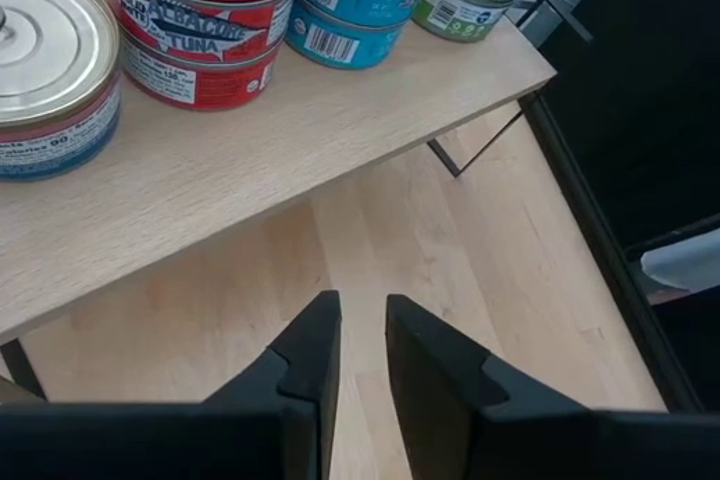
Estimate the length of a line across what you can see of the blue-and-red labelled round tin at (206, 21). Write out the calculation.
Actual size: about 7.2 cm
Opposite edges: (119, 19), (287, 24)
Apparent size = sqrt((287 - 119)^2 + (24 - 19)^2) = 168 px
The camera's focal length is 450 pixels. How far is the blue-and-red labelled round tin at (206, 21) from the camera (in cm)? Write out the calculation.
Depth = focal length * actual size / apparent size = 450 * 7.2 / 168 = 19.3 cm
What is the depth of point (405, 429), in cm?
8.9
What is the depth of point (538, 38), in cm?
140.7
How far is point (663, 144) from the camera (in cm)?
121.9
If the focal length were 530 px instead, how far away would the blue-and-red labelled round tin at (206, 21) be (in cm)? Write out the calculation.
Depth = focal length * actual size / apparent size = 530 * 7.2 / 168 = 22.7 cm
